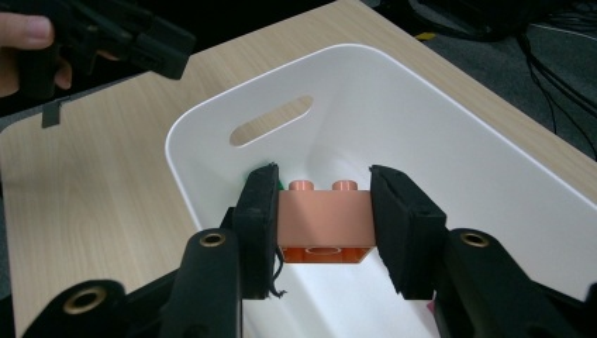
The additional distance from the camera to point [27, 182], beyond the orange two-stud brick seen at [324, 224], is 263 millimetres.
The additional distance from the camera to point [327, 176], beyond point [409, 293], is 265 millimetres.
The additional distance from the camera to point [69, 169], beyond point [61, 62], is 91 millimetres.
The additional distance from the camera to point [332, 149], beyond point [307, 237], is 241 millimetres.
